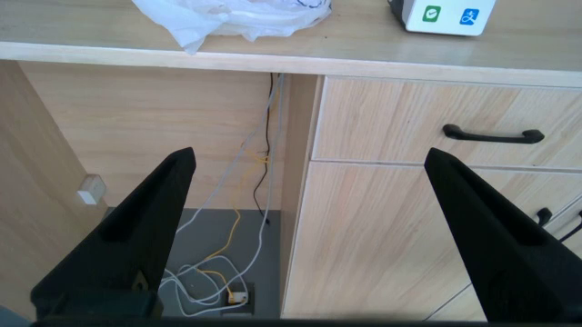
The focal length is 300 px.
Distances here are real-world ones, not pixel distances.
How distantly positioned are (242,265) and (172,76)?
71.6 cm

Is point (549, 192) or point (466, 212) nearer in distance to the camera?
point (466, 212)

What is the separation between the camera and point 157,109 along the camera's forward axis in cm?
95.8

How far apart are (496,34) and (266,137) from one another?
2.381ft

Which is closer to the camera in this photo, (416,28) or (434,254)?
(416,28)

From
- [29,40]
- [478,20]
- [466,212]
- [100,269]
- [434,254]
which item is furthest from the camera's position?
[434,254]

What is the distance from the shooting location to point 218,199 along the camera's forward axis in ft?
4.219

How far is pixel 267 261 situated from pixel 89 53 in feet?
3.284

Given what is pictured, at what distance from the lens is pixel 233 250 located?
1.214 meters

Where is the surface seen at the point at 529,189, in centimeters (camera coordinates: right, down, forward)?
(37.7, 2.5, 49.3)

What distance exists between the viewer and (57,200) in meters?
1.019

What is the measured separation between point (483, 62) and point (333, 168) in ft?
0.725

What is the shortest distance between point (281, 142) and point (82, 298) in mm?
990

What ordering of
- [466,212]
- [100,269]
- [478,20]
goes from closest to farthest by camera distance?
1. [100,269]
2. [466,212]
3. [478,20]

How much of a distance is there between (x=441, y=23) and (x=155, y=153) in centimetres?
98.9

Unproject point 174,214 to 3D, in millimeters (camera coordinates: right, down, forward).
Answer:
(-44, 15, 113)

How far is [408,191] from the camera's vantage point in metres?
0.490

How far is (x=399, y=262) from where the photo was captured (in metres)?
0.669

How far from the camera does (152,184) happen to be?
10.4 centimetres

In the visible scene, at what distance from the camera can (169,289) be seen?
3.660ft

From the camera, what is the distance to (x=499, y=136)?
39.0cm

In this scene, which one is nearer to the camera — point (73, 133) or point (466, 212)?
point (466, 212)

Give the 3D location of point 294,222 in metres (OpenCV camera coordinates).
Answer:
(0.002, 0.091, 0.570)
